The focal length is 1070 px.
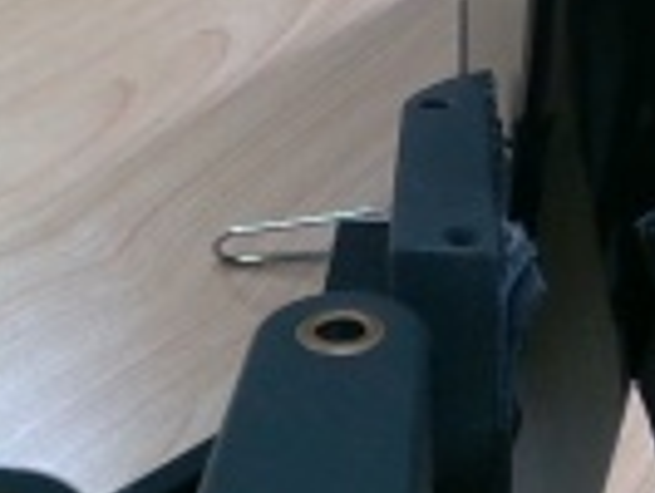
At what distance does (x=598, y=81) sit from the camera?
76 millimetres

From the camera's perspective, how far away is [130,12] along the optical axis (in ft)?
1.188

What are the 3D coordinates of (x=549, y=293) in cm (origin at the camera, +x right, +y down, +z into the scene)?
(1.9, 0.4, 9.1)

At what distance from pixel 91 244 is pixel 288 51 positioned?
10.5cm

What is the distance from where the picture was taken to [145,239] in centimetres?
31.2

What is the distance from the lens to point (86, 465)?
0.886 ft

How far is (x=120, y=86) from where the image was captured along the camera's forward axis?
13.48 inches

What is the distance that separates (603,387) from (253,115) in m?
0.265

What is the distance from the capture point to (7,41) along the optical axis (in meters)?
0.342

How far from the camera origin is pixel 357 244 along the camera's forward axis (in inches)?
3.89

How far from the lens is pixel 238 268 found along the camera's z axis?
1.029ft

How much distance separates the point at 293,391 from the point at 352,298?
0.011m

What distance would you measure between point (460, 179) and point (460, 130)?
0.010 meters

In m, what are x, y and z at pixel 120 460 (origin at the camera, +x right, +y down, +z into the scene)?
(-0.049, 0.051, 0.273)

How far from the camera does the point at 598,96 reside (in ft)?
0.251

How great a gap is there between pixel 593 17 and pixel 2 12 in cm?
30.7

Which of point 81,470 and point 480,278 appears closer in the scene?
point 480,278

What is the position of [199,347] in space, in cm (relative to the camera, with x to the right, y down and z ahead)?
(-3.3, 2.6, 29.6)

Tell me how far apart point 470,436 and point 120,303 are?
0.737ft

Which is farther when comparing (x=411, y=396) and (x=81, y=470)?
(x=81, y=470)
